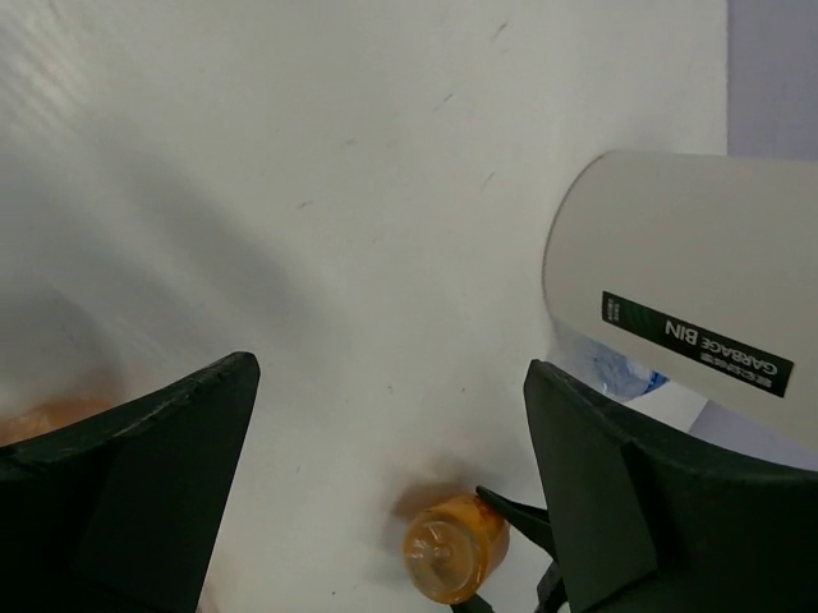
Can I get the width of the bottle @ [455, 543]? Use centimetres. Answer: Looks like 6.5cm.
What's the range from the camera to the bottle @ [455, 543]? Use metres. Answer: Around 0.360m.
